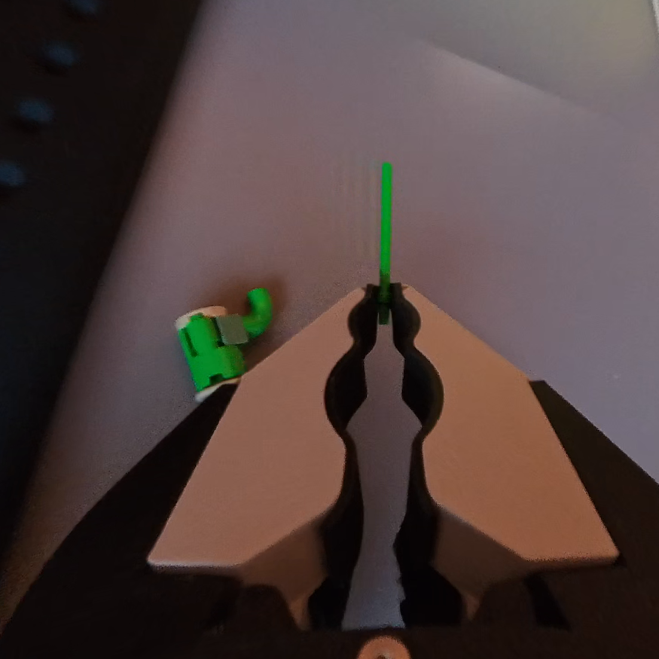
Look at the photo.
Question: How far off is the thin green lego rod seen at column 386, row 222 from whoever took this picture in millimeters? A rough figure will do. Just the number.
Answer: 171

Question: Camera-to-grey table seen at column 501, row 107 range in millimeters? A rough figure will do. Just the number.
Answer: 229

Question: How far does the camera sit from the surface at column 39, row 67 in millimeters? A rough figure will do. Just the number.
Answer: 156

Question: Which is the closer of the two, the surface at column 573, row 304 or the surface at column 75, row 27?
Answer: surface at column 75, row 27

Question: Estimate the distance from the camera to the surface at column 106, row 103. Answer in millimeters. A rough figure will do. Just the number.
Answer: 159

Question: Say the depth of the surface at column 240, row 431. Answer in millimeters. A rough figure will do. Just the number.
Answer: 88

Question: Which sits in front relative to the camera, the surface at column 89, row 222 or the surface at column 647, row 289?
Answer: surface at column 89, row 222

